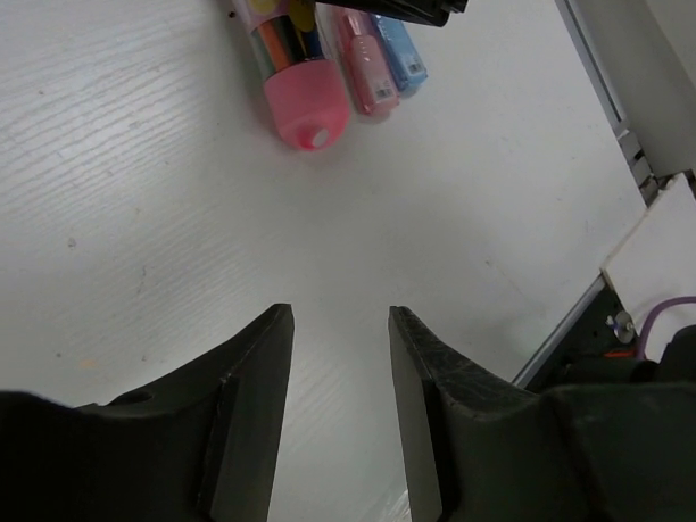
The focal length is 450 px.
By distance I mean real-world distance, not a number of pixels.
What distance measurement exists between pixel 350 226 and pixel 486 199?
0.399 feet

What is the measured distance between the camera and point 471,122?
13.31 inches

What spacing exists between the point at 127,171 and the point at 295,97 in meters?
0.092

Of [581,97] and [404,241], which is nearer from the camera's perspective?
[404,241]

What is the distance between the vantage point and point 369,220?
287 millimetres

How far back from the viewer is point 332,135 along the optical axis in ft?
0.834

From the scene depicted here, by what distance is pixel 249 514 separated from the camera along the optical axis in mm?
94

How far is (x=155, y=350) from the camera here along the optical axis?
0.724 ft

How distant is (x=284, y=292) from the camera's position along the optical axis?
0.255 meters

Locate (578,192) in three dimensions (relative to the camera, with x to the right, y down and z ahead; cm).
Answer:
(20.7, -6.1, 39.4)

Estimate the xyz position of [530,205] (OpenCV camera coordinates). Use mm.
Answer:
(150, -46, 362)

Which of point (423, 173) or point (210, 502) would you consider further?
point (423, 173)

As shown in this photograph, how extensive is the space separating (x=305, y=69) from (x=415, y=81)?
0.330ft

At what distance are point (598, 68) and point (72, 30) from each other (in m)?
0.461

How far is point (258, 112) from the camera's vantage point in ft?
0.846

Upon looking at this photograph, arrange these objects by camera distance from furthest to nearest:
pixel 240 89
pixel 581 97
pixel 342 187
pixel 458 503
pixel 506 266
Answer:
1. pixel 581 97
2. pixel 506 266
3. pixel 342 187
4. pixel 240 89
5. pixel 458 503

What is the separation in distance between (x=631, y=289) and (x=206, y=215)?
15.23 inches

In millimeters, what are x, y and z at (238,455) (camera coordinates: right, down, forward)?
(-21, 37, 84)

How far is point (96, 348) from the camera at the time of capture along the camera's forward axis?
20.9 centimetres

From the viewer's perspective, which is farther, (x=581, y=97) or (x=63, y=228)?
(x=581, y=97)

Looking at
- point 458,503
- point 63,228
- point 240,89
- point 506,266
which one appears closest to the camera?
point 458,503

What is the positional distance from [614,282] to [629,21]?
0.868ft

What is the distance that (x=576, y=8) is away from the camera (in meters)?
0.434
